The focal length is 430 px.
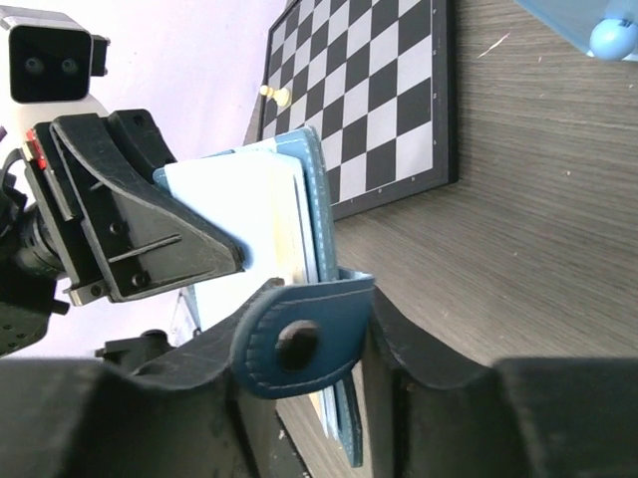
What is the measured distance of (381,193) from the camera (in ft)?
1.089

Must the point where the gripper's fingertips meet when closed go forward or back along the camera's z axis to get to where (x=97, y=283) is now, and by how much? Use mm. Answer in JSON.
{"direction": "forward", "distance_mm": 77}

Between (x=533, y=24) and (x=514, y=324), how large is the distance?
18.7 cm

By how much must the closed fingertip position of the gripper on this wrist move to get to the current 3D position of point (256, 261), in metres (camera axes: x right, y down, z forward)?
(-0.027, -0.008, 0.033)

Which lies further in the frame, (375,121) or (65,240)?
(375,121)

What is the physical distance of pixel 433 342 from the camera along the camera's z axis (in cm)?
9.0

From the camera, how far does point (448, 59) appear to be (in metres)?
0.297

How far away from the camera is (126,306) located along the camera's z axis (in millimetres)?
763

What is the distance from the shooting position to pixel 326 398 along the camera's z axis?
0.130 m

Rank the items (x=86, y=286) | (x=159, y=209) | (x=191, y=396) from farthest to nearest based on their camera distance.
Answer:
(x=86, y=286)
(x=159, y=209)
(x=191, y=396)

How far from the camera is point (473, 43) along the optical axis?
0.306 m

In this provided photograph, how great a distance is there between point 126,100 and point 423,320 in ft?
1.829

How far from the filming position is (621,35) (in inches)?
7.02

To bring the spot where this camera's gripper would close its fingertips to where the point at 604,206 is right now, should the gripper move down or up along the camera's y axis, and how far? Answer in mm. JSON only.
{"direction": "up", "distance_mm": 34}

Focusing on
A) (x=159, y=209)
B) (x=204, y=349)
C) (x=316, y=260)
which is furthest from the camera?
(x=159, y=209)

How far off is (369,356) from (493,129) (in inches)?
9.28

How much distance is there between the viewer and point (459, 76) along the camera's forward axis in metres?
0.311

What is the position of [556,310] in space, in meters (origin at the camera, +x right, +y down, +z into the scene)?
(0.126, 0.038, 0.223)

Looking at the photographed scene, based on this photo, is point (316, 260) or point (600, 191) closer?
point (316, 260)

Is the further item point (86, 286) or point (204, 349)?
point (86, 286)

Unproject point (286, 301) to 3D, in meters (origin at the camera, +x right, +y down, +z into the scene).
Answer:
(-0.007, 0.013, 0.091)

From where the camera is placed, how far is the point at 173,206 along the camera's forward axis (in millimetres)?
206

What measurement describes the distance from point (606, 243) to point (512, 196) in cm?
6.2

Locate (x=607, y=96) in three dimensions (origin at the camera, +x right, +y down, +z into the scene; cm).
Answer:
(15.1, -7.5, 22.0)

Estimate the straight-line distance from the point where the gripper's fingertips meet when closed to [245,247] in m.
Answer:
0.051

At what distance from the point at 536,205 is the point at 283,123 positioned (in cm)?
32.8

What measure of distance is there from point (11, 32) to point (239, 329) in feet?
0.711
